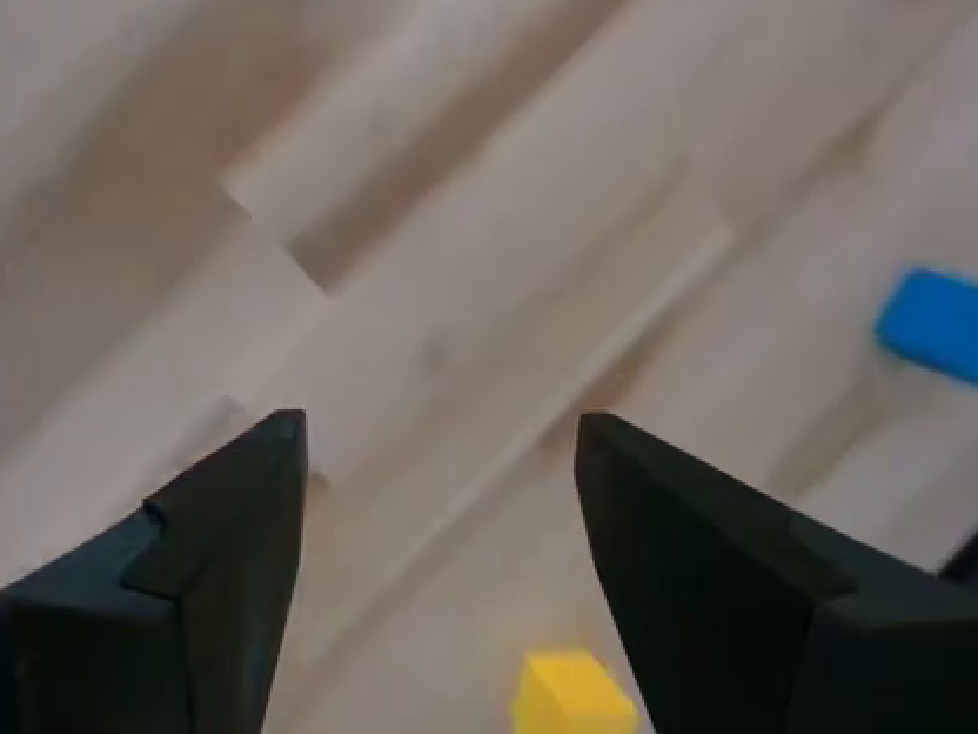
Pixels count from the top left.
> In this wrist-cam shot, is the blue block seen at 948,328 on the left or the right side of the fingers?
right
> In this wrist-cam shot, is the yellow block seen at 572,695 on the left or the right side of the fingers?
right
> What's the approach-axis offset to the blue block seen at 948,328 from the fingertips? Give it in cm. Just the number.
16.1
> Would moving the gripper 7 centimeters in its pointing direction leave it still before the yellow block seen at 572,695? Answer yes or no.
yes
> Say whether I should move up or down, in my camera's view, to point at the yellow block seen at 572,695.
down
